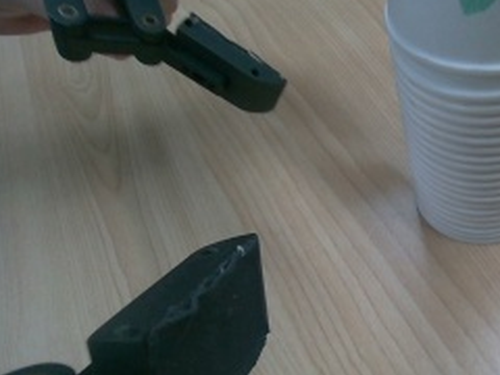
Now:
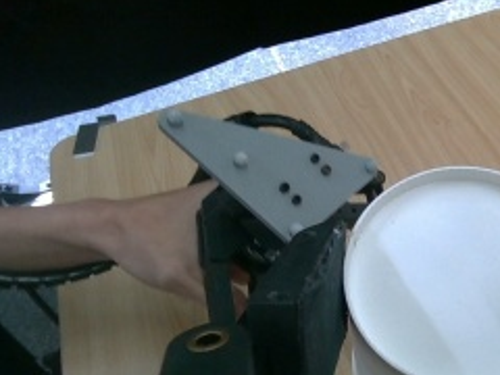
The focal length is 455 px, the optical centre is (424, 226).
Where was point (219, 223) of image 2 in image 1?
moved
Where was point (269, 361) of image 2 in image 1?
on the gripper
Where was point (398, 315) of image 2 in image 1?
moved
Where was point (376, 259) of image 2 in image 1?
moved
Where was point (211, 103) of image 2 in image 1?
out of view
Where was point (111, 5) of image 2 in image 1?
out of view
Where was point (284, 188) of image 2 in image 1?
out of view
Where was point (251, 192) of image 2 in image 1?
out of view
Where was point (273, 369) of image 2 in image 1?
on the gripper
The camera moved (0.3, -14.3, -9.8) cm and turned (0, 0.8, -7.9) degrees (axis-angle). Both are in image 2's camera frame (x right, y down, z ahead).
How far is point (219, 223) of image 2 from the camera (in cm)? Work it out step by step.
In image 1: it moved, so can't triangulate
Depth ≈ 22.2 cm
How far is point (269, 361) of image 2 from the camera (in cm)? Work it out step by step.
In image 1: it moves with the camera, so can't triangulate
Depth ≈ 6.9 cm
